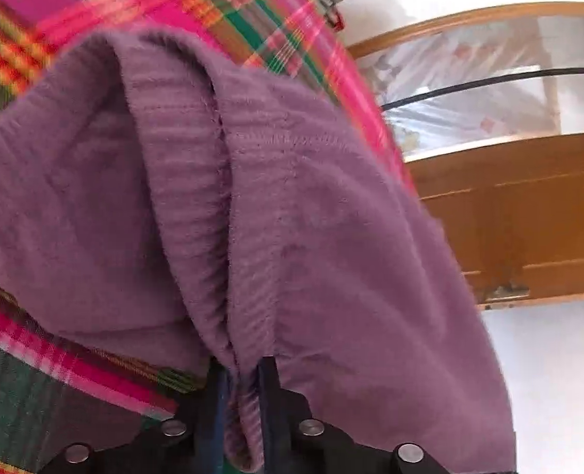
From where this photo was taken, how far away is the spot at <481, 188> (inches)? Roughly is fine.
54 inches.
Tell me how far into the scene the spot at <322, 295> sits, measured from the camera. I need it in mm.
120 millimetres.
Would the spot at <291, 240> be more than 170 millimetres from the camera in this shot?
No.
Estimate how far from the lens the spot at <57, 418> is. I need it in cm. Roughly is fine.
7 centimetres.
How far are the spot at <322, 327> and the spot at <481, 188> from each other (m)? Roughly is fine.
1.58 metres.
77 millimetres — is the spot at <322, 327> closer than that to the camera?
No.
